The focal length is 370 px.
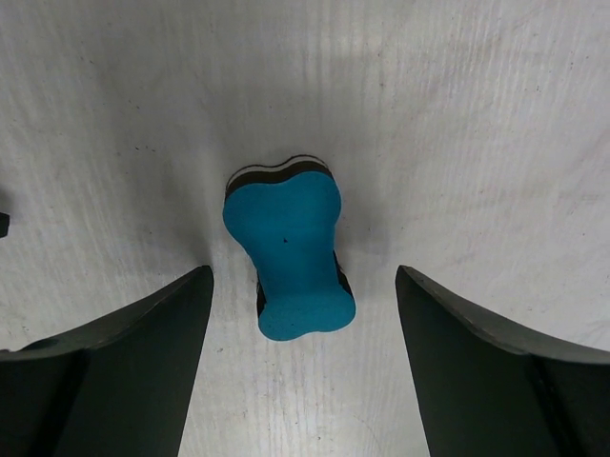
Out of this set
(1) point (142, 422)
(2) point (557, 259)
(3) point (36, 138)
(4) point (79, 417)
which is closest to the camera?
(4) point (79, 417)

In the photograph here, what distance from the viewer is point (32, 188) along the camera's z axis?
12.7 centimetres

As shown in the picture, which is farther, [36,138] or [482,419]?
[36,138]

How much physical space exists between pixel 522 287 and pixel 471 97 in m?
0.104

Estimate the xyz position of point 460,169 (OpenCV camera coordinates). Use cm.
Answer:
(6.0, -2.4, 14.6)

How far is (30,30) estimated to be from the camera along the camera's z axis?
0.105 m

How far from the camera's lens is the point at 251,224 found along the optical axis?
0.401 feet

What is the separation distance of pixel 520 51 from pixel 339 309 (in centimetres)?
11.3

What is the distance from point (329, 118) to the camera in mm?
129

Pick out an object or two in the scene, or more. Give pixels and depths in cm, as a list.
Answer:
- blue bone-shaped eraser [290, 252]: 13.2 cm

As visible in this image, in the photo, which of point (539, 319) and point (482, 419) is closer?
point (482, 419)

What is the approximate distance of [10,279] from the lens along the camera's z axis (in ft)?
0.473

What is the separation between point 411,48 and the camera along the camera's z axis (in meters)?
0.120

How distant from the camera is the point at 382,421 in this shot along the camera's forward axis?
22.8cm

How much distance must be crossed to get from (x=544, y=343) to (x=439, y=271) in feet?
0.315

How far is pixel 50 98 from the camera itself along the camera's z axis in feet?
0.374

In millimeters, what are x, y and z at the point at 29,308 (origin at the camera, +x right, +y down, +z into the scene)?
(-116, 32, 152)
